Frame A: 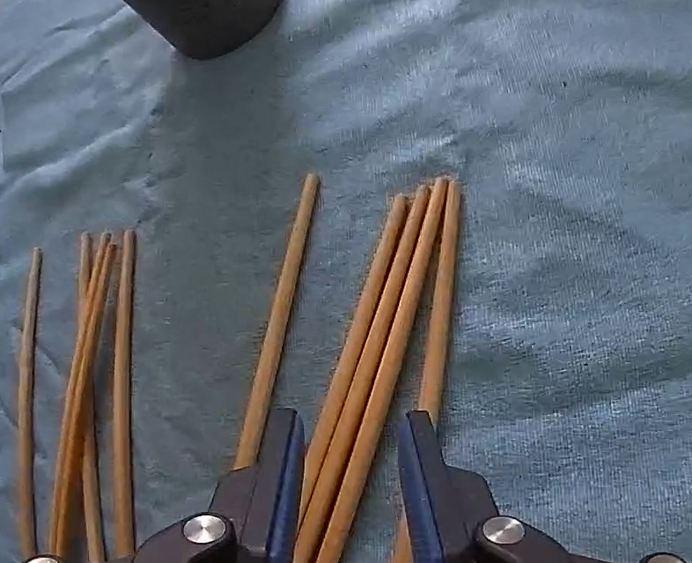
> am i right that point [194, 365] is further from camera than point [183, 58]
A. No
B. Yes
A
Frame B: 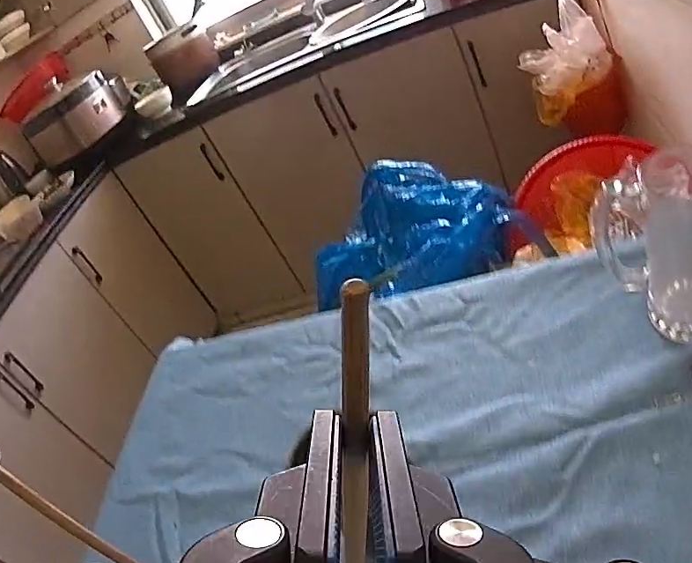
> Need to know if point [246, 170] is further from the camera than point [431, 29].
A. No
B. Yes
B
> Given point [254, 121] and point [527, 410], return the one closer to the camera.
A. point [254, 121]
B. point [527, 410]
B
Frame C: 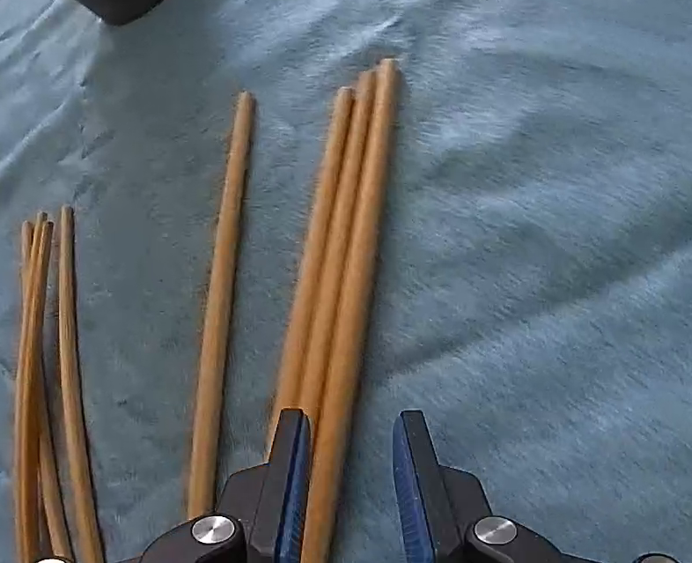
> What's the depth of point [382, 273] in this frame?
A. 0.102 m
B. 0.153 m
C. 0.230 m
B
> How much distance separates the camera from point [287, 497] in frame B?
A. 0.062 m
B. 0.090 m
B
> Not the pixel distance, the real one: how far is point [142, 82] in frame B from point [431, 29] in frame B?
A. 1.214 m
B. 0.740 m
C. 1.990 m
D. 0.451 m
A
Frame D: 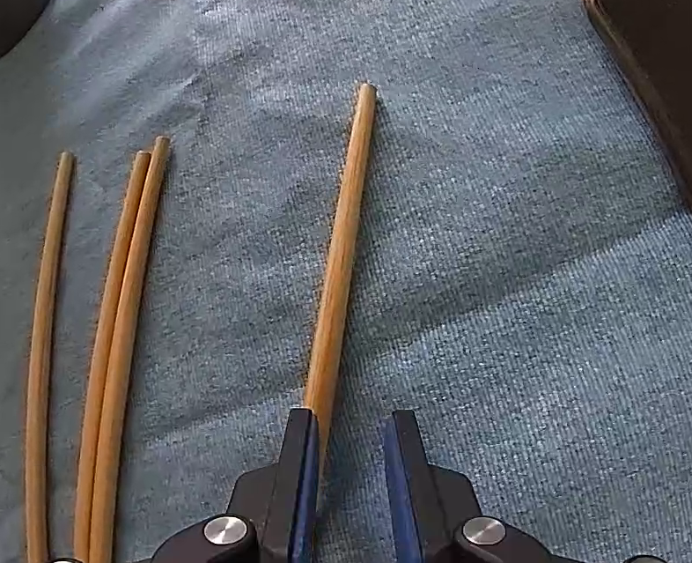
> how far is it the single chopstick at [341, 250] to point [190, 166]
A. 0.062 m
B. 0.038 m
A
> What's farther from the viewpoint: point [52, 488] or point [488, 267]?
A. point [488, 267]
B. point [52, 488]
B
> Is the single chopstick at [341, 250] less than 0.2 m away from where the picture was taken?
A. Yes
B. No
A
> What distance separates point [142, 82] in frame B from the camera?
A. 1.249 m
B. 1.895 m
B
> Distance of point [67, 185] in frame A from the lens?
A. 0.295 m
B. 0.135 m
A
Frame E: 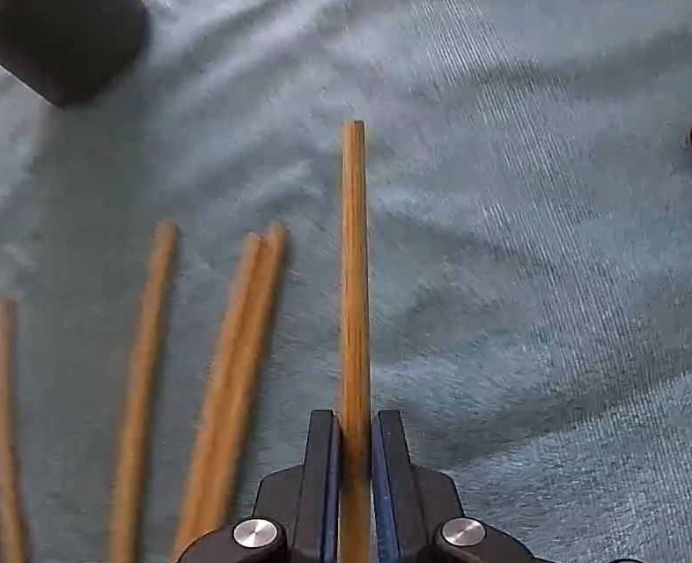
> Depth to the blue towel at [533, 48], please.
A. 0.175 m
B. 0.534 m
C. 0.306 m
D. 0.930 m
A
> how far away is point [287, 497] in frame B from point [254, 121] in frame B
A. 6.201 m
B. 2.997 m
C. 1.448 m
C
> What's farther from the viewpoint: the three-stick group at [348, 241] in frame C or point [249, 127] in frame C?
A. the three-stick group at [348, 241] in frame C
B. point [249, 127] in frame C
B
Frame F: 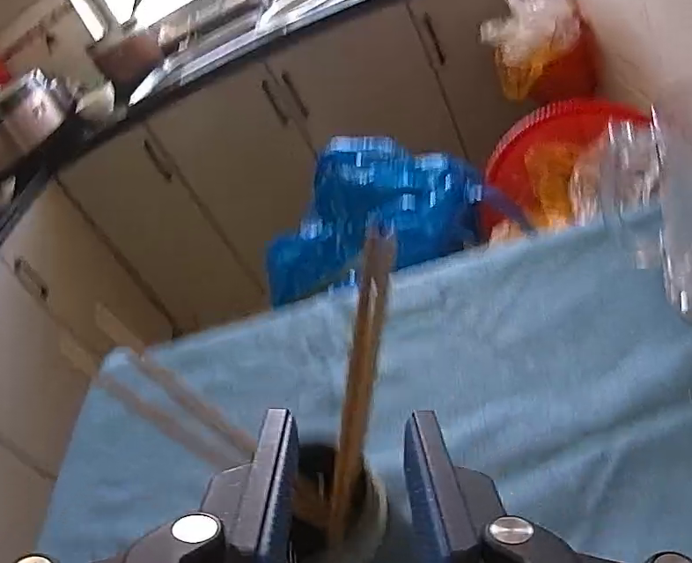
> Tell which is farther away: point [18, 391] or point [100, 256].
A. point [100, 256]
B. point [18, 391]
A
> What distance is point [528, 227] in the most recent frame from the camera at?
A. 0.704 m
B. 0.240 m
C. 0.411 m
A
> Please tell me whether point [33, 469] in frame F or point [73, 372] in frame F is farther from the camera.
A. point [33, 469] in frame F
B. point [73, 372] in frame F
B
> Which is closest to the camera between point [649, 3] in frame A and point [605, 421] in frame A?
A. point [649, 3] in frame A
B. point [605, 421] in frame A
B
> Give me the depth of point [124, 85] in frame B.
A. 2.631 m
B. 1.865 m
B
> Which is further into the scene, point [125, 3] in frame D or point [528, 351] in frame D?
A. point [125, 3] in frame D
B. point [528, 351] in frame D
A
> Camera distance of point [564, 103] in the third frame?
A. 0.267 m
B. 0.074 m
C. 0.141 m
C
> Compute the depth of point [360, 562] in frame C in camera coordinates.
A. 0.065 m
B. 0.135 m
B
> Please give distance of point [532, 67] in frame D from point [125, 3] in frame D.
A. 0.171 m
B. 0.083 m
A
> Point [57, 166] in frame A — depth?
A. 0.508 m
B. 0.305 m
B
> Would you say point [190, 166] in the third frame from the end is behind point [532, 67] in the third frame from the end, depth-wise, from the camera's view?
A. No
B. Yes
B
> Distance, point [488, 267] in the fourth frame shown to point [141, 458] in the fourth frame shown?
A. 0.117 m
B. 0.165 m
A
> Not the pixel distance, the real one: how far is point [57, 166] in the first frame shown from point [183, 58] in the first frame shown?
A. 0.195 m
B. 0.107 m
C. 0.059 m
B
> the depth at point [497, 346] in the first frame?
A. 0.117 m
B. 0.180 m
B
